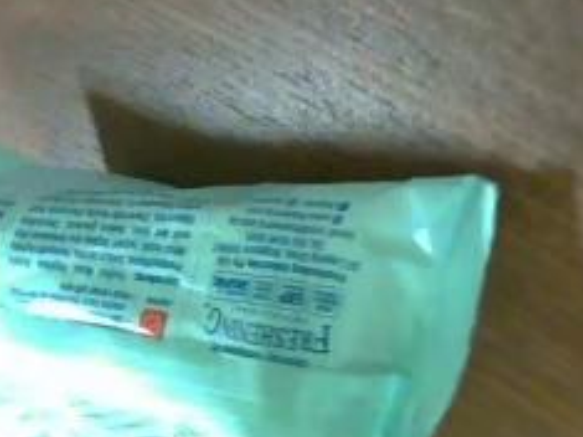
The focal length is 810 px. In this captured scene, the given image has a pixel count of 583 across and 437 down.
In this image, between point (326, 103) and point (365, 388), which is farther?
point (326, 103)

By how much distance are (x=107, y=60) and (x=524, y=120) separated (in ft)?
0.331

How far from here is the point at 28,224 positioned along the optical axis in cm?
15.9

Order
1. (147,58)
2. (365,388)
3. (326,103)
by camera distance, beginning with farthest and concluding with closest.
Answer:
(147,58), (326,103), (365,388)

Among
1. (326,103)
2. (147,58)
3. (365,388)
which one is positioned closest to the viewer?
(365,388)

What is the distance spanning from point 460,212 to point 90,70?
0.337 feet

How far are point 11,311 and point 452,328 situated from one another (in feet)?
0.268

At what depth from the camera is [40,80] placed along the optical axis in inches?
8.00

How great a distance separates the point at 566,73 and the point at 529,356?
1.76 inches

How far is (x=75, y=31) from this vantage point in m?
0.187

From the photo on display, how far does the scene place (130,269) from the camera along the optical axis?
0.142m

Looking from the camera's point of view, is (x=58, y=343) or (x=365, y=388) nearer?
(x=365, y=388)

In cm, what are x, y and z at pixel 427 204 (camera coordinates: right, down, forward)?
(2.0, -0.2, 11.6)

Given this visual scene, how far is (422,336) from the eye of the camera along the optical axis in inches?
4.58

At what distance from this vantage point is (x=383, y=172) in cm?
13.4

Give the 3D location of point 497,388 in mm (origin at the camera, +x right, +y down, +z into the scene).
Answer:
(34, 28, 128)

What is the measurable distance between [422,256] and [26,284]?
0.075 metres

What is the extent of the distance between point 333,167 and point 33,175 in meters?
0.064

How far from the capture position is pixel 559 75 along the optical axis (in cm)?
10.6

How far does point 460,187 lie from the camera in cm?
11.5

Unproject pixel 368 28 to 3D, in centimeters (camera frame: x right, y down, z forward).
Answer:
(1.3, -3.0, 12.9)

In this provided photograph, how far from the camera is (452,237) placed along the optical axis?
0.377 ft

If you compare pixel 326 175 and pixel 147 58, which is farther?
pixel 147 58
